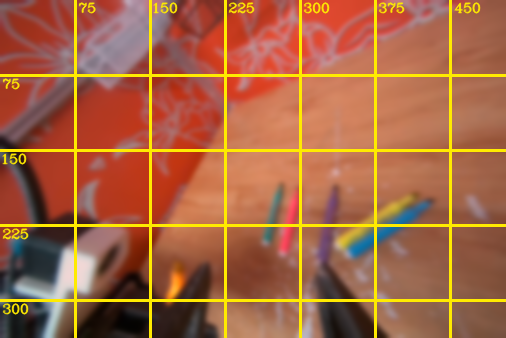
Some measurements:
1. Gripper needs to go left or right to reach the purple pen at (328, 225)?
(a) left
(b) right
(b)
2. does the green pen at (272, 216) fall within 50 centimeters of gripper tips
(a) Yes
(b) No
(a)
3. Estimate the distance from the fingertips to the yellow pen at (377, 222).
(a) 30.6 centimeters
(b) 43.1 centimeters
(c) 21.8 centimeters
(c)
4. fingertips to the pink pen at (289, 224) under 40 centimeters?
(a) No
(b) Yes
(b)
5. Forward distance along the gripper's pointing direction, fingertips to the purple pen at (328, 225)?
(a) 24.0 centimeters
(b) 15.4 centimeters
(b)
